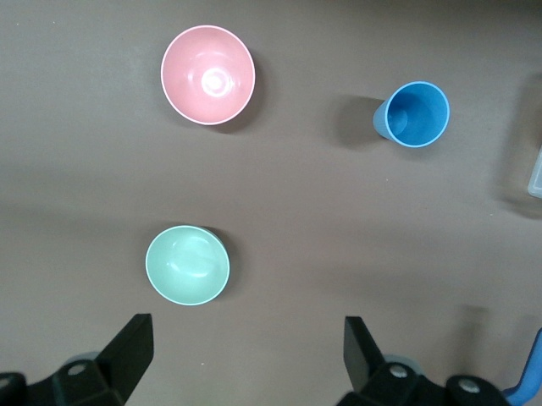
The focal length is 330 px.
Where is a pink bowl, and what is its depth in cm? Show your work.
Position in the image: (207, 65)
Edges: (207, 25), (207, 124)
Size in pixels = 124 − 25 = 99 px
Physical size ≈ 13.9 cm
Distance = focal length × physical size / size in pixels = 330 × 13.9 / 99 = 46.3 cm
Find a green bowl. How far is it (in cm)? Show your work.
Position in the image: (187, 262)
Edges: (146, 265), (229, 265)
Size in pixels = 229 − 146 = 83 px
Physical size ≈ 13.4 cm
Distance = focal length × physical size / size in pixels = 330 × 13.4 / 83 = 53.3 cm
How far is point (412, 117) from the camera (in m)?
0.503
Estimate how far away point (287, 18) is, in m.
0.500
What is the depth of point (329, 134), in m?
0.529
